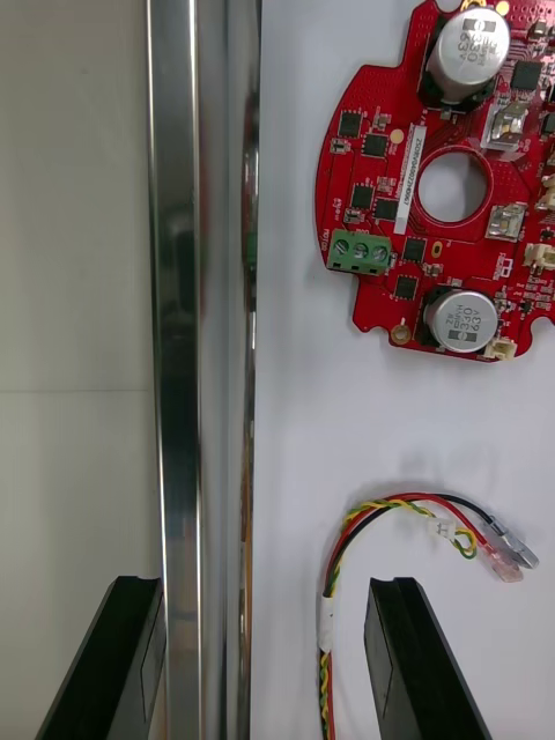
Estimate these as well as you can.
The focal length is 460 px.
[request] Find which of the round red circuit board near (444,198) and the metal tray near (191,346) lies farther from the camera.
[reply] The round red circuit board is farther.
[request] How far away from the viewer does the spot at (219,82) sit?
[reply] Maybe 101 mm.
[request] I need the depth offset of the spot at (104,298) relative to the spot at (480,16), please.
[reply] The gap is 36 mm.
[request] For the log: distance between the table near (289,278) and the round red circuit board near (444,198)?
[reply] Roughly 49 mm in a straight line.
